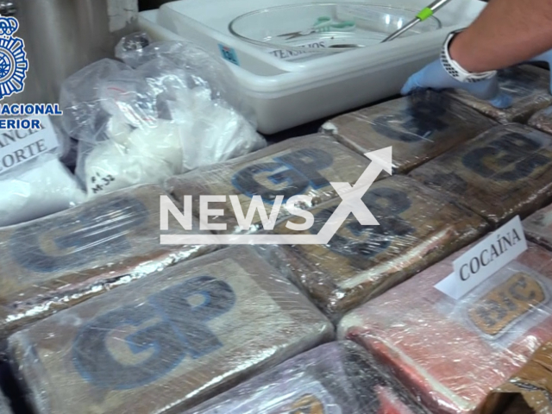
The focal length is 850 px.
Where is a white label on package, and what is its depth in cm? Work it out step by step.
Pixel: (485, 260)
Endpoints: (443, 292), (523, 228)
Size in pixels = sqrt((523 - 443)**2 + (292 - 228)**2) = 102 px
Actual size ~ 8.0 cm
Depth = focal length * actual size / size in pixels = 850 * 8.0 / 102 = 66.7 cm
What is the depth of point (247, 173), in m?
0.787
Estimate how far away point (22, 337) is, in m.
0.625
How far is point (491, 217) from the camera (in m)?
0.742
